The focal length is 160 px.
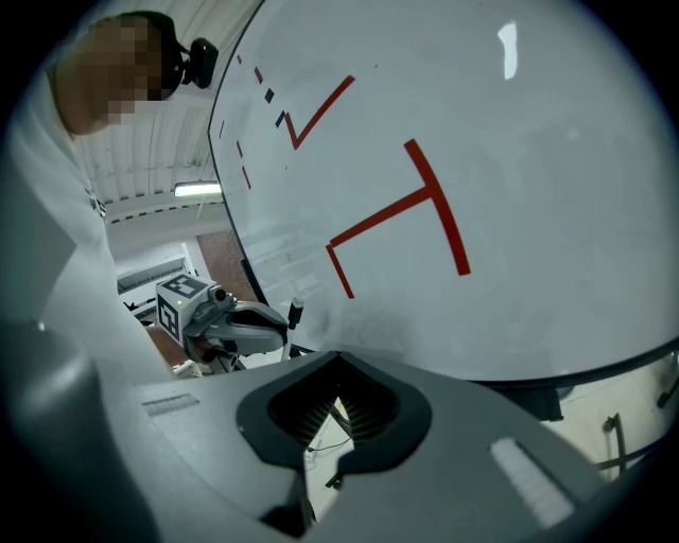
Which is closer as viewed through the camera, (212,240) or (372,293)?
(372,293)

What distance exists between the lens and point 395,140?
0.371 feet

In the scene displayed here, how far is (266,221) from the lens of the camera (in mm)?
300

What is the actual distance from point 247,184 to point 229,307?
0.878ft

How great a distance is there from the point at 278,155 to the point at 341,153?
0.421ft

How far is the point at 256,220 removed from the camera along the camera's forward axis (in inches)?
12.96

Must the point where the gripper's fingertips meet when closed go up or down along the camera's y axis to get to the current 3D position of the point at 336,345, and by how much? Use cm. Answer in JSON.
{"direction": "down", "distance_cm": 9.4}

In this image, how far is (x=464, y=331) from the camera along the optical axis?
13.3cm

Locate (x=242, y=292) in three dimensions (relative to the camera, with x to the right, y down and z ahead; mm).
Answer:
(-2765, 619, 4099)

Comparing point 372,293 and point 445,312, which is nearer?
point 445,312

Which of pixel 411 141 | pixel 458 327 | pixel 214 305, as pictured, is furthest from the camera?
pixel 214 305

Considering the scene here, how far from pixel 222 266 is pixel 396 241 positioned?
17.966 ft

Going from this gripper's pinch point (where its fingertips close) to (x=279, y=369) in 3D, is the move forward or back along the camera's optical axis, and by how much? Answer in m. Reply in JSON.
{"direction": "back", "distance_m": 0.032}

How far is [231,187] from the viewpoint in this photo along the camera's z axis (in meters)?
0.37

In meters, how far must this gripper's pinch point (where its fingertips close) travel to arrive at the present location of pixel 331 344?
0.22

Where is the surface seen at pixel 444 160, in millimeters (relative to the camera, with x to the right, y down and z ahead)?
(81, -86, 98)

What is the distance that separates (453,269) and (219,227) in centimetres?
340.7

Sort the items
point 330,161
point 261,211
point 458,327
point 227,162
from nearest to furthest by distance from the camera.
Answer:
point 458,327 < point 330,161 < point 261,211 < point 227,162

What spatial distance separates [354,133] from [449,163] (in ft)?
0.31

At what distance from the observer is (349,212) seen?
17.3 cm

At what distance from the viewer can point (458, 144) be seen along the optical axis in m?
0.09

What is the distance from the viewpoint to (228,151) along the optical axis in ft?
1.07

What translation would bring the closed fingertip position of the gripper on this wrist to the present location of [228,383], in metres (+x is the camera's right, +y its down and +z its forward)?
(-0.040, -0.005, -0.056)

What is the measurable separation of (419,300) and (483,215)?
3.91 inches

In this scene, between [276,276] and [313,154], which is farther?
[276,276]

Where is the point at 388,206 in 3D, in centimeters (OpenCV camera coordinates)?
(4.6, -6.1, 14.2)

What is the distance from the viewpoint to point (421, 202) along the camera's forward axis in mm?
122
